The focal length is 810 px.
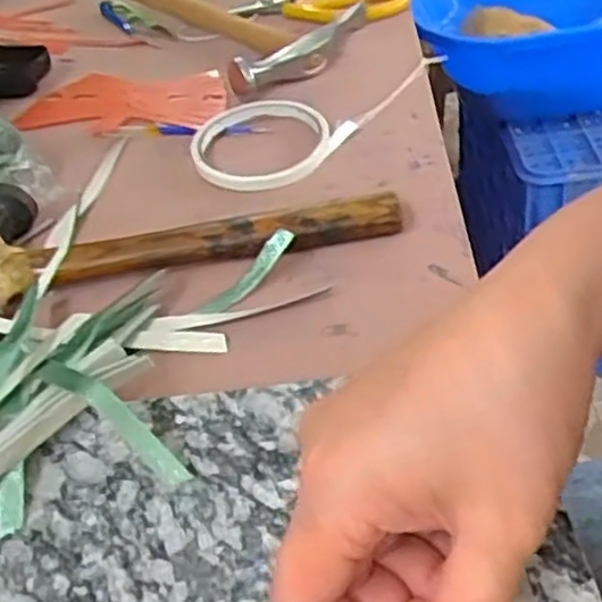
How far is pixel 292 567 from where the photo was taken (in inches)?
8.82

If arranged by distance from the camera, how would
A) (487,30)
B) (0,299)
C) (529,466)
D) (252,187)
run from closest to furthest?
(529,466), (0,299), (252,187), (487,30)

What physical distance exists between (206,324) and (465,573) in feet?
0.676

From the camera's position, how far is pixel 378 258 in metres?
0.428

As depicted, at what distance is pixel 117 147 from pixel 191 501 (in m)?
0.314

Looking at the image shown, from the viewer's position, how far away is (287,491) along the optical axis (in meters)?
0.305

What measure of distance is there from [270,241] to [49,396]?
138 millimetres

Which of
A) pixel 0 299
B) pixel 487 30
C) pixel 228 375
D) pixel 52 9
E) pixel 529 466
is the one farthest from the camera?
pixel 487 30

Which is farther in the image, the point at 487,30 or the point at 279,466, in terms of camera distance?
the point at 487,30

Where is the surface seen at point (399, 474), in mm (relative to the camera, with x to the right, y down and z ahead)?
(26, 46, 215)

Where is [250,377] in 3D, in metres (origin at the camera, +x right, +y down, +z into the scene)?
(-0.024, 0.036, 0.380)

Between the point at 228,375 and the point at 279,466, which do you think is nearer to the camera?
the point at 279,466

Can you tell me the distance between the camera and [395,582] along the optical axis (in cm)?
25.2

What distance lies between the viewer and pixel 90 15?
756 mm

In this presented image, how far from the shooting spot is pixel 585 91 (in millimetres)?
1057

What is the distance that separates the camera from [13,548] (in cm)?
30.1

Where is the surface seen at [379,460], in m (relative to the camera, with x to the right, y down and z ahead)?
(0.021, 0.043, 0.216)

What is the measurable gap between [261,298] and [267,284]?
1.1cm

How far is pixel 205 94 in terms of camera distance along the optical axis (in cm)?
58.5

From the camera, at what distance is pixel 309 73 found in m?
0.584

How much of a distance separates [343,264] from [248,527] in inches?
6.80

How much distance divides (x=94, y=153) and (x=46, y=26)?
0.254m

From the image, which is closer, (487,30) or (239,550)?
(239,550)
